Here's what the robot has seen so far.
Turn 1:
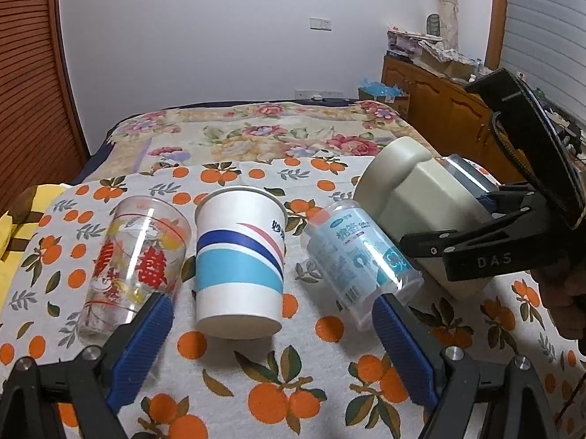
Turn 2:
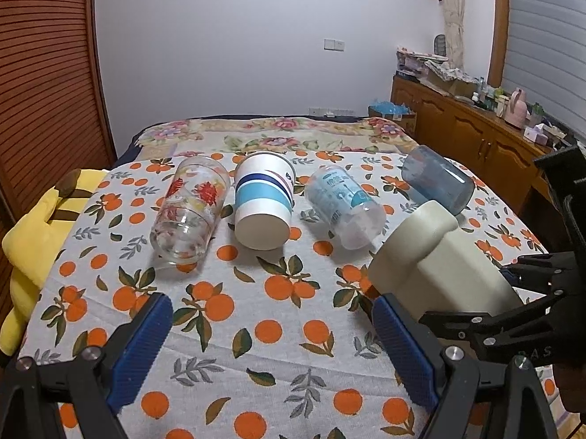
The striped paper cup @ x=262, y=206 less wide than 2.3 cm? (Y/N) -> N.
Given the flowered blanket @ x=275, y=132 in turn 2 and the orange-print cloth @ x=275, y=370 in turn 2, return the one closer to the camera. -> The orange-print cloth.
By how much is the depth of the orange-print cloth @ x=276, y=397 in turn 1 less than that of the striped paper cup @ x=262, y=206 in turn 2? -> 9.7 cm.
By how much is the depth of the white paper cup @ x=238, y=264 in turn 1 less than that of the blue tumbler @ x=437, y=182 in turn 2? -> 16.3 cm.
